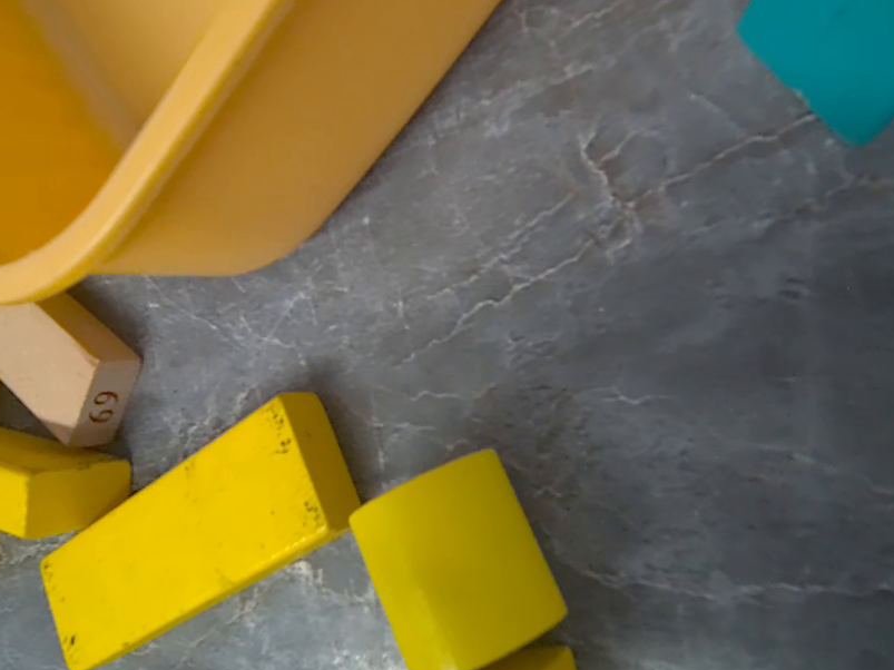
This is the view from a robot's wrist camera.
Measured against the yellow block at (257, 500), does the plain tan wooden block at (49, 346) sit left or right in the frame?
left
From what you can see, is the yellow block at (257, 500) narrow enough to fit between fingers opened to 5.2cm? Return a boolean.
True
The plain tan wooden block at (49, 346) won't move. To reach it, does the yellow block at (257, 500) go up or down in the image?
up
